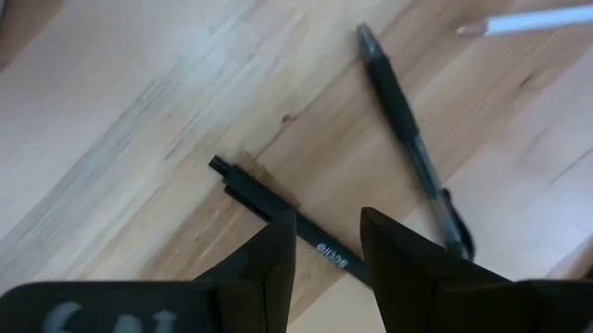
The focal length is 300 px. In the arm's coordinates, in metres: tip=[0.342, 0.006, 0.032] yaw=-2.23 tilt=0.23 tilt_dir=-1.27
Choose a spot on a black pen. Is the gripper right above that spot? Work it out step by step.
Black pen: pixel (258, 192)
Where the gripper would land: (309, 195)
Gap right in the image: about -0.025 m
Gap up in the image: about 0.005 m
Image right, in the arm's axes = (cos(yaw), sin(yaw)) = (cos(-2.23), sin(-2.23)) = (-0.612, -0.790)
Image up, in the arm's axes = (-sin(yaw), cos(yaw)) = (0.790, -0.612)
Move = gap right * image right + gap up * image up = -0.025 * (-0.612, -0.790) + 0.005 * (0.790, -0.612) = (0.019, 0.017) m
Target = tip + move = (0.342, 0.006) + (0.019, 0.017) = (0.361, 0.023) m
Length of the move = sqrt(0.019^2 + 0.017^2) = 0.025 m
Lined up (within 0.02 m)? 0.025 >= 0.02, so no
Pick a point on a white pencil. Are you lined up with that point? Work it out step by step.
White pencil: pixel (528, 22)
Where the gripper would land: (309, 195)
Gap right in the image: about 0.100 m
Gap up in the image: about 0.081 m
Image right, in the arm's axes = (cos(yaw), sin(yaw)) = (cos(-2.23), sin(-2.23)) = (-0.612, -0.790)
Image up, in the arm's axes = (-sin(yaw), cos(yaw)) = (0.790, -0.612)
Move = gap right * image right + gap up * image up = 0.100 * (-0.612, -0.790) + 0.081 * (0.790, -0.612) = (0.003, -0.129) m
Target = tip + move = (0.342, 0.006) + (0.003, -0.129) = (0.345, -0.123) m
Length of the move = sqrt(0.003^2 + (-0.129)^2) = 0.129 m
Lined up (within 0.02 m)? 0.129 >= 0.02, so no
